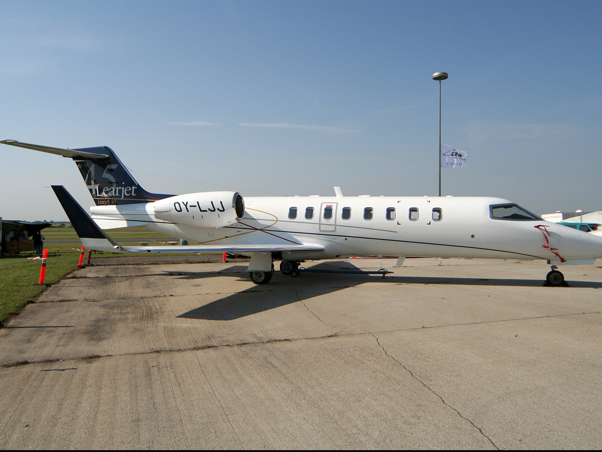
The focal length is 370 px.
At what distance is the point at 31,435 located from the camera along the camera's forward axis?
127 inches

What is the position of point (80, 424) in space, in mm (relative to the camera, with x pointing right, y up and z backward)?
(-1995, -1795, -3395)

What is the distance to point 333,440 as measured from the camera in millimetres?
3057

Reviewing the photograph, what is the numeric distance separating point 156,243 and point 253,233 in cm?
1779

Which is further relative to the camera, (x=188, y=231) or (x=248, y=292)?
(x=188, y=231)

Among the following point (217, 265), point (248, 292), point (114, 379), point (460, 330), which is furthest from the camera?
point (217, 265)

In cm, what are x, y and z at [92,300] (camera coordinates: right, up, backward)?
(-497, -179, -898)

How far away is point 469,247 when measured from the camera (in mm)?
10609

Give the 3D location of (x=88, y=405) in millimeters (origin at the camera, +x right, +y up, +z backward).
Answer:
(-2122, -1801, -3758)

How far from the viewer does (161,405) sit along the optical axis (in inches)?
148

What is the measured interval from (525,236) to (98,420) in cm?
1063

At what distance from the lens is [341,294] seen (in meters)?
9.46

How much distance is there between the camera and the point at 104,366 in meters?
4.81

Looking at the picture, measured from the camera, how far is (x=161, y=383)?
430cm

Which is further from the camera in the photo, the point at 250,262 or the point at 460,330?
the point at 250,262

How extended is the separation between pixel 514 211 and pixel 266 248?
7.25 metres

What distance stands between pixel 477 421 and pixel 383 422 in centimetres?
85

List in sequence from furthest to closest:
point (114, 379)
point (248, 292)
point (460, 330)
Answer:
point (248, 292)
point (460, 330)
point (114, 379)

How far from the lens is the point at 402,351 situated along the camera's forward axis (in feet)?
17.1

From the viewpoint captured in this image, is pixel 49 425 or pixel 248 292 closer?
pixel 49 425

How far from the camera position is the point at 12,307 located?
7.78m

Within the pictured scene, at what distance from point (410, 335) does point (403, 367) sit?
4.50ft

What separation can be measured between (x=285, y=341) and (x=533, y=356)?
11.4ft
